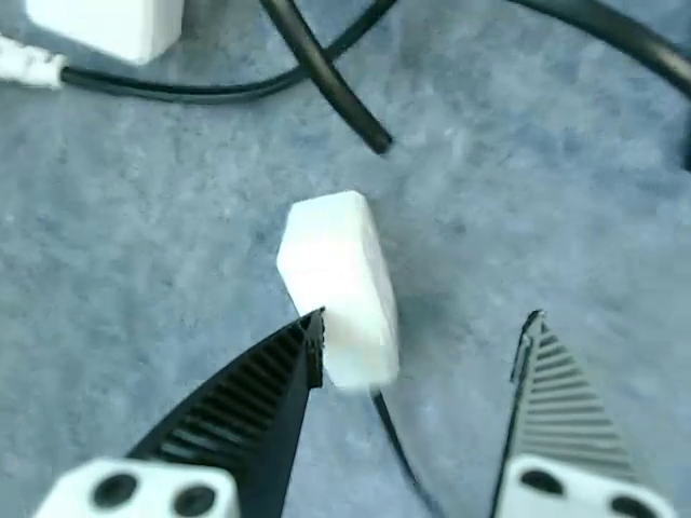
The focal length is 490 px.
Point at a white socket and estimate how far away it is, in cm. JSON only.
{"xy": [336, 286], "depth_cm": 13.7}
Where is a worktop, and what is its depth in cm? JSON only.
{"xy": [131, 270], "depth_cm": 17.4}
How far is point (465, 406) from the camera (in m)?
0.179
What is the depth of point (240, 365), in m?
0.106
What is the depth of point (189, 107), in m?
0.151
